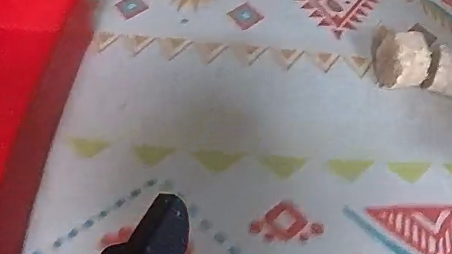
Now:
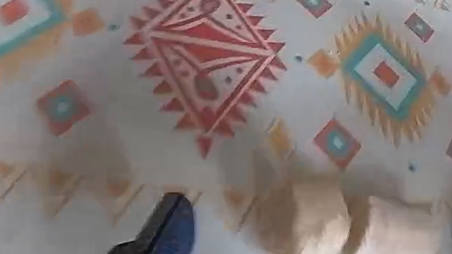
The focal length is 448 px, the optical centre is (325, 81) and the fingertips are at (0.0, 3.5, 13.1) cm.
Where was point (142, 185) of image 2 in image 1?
[303, 52]
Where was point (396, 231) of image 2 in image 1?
out of view
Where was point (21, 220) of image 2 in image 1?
[225, 70]
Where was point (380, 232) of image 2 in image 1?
[448, 63]
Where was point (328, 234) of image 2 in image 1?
[416, 62]
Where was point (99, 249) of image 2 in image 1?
[276, 83]
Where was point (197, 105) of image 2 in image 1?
[330, 14]
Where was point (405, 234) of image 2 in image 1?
out of view
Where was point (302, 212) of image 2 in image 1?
[400, 47]
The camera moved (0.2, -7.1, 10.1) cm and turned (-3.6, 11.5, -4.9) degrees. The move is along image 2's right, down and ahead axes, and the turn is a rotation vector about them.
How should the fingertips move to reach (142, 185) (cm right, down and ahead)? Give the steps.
Match in image 1: (303, 52)
Lens distortion: large, but it mostly cancels out here
Without the rotation = (303, 52) rotated by (3.6, -11.5, 4.9) degrees = (214, 16)
Disparity in y = 16 − 185 = -169 px
Pixels from centre = 16 − 81 = -65 px
Depth = (focal length × move down − pixels from centre × move ahead) / disparity = (448 × (-7.1) − (-65) × 10.1) / (-169) = (-3180.8 − (-656.5)) / (-169) = -2524.3 / (-169) = 14.9 cm
Right of the camera ≈ -6.6 cm
Down from the camera ≈ 3.8 cm
Offset = (right, down, depth) − fingertips = (-6.6, 3.8, 14.9) − (0.0, 3.5, 13.1) = (-6.6, 0.3, 1.8) cm
Between the fingers? no
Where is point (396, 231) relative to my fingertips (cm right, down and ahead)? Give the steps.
Match in image 1: out of view, so can't triangulate
Depth ≈ 14.0 cm
Right of the camera ≈ 2.3 cm
Down from the camera ≈ 5.0 cm
Offset = (right, down, depth) − fingertips = (2.3, 5.0, 14.0) − (0.0, 3.5, 13.1) = (2.3, 1.5, 0.9) cm
Between the fingers? maybe
